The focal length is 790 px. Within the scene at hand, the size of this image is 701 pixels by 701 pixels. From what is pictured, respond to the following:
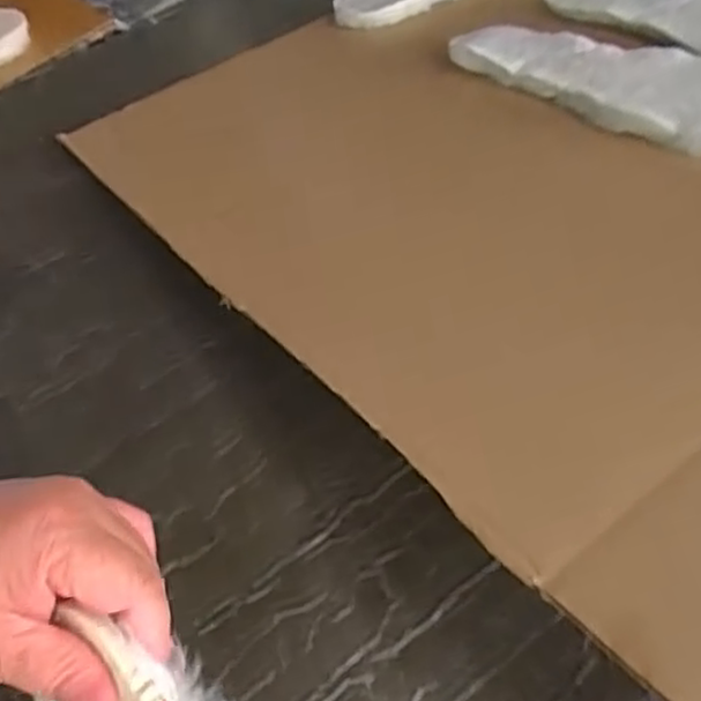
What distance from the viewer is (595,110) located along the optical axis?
573 mm

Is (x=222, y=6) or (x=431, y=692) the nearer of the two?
(x=431, y=692)

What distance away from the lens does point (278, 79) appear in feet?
2.401

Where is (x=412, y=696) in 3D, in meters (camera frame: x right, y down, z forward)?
(0.033, 0.182, 0.422)

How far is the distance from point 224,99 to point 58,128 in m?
0.153

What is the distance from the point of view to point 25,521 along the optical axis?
26.8 cm

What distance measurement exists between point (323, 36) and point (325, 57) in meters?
0.037

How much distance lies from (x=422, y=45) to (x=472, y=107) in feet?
0.369

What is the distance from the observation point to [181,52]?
2.582 feet

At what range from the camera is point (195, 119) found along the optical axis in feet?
2.319

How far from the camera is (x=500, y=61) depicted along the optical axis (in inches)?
24.89

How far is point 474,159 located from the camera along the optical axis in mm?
632

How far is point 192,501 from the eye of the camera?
493mm

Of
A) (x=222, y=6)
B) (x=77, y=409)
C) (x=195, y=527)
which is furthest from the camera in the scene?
(x=222, y=6)

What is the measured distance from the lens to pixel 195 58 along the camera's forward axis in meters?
0.780

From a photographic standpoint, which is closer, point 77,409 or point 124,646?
point 124,646

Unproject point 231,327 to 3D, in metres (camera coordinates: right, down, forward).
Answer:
(-0.086, -0.017, 0.572)

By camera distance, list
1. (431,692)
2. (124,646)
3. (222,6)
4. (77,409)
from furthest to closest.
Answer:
(222,6), (77,409), (431,692), (124,646)

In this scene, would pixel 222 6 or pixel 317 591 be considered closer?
pixel 317 591

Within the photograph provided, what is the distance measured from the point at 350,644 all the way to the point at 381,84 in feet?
1.562

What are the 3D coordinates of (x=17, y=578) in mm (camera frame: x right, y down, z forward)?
(-111, 76, 263)

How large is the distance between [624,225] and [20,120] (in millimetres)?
534

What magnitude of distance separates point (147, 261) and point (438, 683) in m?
0.363
